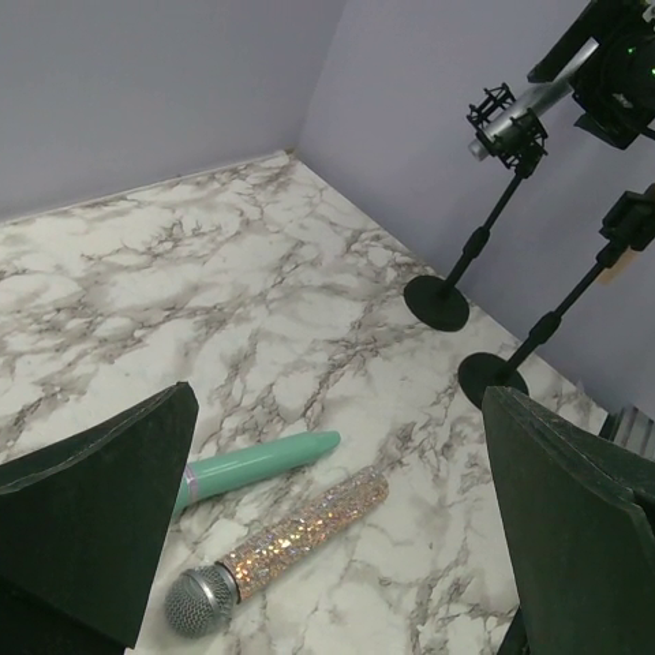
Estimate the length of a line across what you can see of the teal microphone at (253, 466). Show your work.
Real size ≈ 3.4 cm
Endpoints: (246, 448), (259, 481)
Apparent size = √((259 - 246)² + (481 - 448)²) = 35 px
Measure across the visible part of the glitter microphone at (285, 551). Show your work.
Real size ≈ 22.9 cm
Endpoints: (168, 619), (386, 494)
Apparent size = √((386 - 168)² + (619 - 494)²) = 251 px
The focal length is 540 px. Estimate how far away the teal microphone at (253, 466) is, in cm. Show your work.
Depth = focal length · real size / apparent size = 540 · 3.4 / 35 = 52.5 cm
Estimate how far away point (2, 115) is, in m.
0.544
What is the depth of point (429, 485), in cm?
60.7
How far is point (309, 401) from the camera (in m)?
0.619
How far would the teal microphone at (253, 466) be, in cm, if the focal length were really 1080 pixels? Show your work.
Depth = focal length · real size / apparent size = 1080 · 3.4 / 35 = 104.9 cm
